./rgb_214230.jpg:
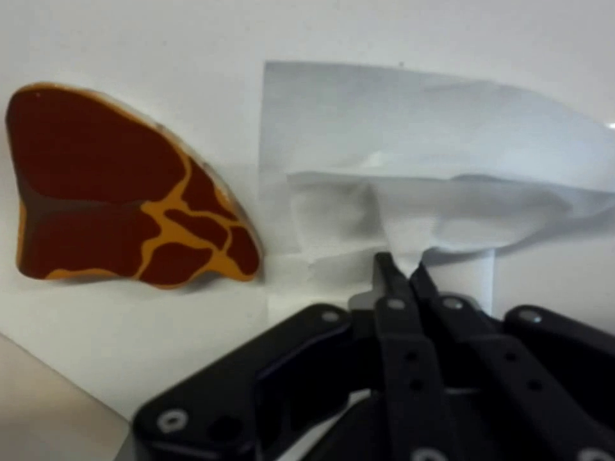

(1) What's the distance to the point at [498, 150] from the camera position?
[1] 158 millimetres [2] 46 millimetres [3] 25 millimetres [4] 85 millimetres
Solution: 1
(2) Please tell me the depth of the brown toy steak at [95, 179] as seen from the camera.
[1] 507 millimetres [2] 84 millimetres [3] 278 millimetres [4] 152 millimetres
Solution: 4
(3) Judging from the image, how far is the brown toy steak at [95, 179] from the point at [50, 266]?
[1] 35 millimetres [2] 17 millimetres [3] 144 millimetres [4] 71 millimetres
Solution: 1
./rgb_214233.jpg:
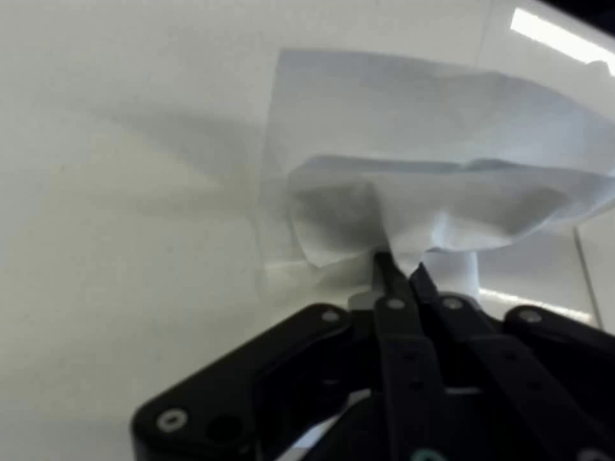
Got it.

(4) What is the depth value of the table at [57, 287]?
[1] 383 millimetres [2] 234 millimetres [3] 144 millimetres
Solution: 3
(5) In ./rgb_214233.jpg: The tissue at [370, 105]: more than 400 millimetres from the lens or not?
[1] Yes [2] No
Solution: 2
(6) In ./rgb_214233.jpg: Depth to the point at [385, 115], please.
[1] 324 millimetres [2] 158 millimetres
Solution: 2
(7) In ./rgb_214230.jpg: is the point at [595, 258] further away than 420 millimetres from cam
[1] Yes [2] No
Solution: 2
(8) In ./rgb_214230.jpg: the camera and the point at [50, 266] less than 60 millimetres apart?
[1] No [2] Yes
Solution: 1
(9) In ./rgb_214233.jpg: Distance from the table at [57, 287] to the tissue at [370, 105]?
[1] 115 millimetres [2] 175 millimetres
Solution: 1
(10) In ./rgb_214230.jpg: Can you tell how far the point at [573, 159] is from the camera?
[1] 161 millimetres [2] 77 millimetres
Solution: 1
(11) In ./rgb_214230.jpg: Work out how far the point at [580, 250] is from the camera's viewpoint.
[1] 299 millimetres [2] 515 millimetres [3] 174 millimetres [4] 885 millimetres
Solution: 3
